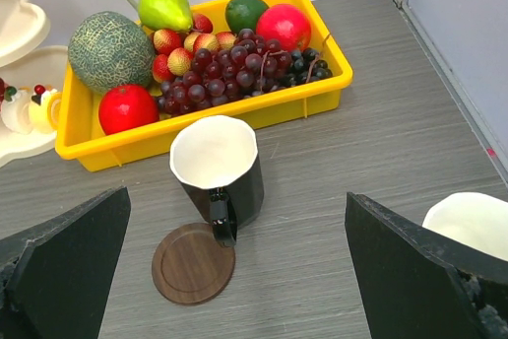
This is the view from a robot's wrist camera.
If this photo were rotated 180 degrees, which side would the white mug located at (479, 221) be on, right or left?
left

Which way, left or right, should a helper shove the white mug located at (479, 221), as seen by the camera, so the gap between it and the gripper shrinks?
left

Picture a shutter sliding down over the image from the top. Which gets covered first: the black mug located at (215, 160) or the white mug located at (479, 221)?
the black mug

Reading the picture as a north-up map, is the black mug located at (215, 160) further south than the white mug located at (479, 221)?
no

